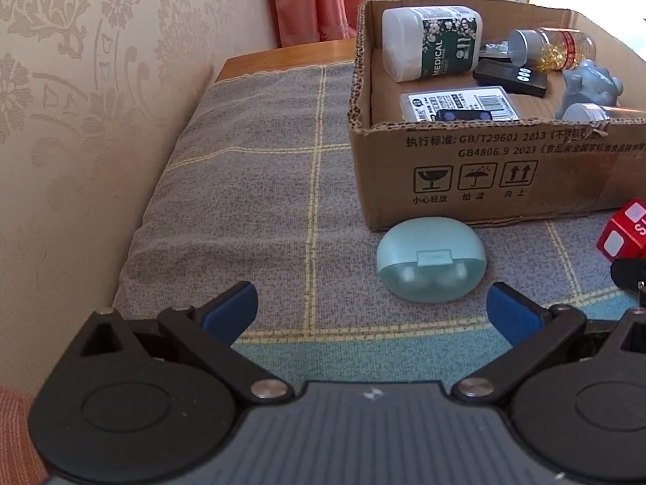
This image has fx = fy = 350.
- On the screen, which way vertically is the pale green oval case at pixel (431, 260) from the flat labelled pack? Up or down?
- Down.
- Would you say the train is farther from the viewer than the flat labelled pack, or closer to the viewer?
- Closer.
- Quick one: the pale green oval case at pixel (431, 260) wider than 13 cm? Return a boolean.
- False
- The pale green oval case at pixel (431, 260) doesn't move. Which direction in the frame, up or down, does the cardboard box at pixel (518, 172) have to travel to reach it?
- Down.
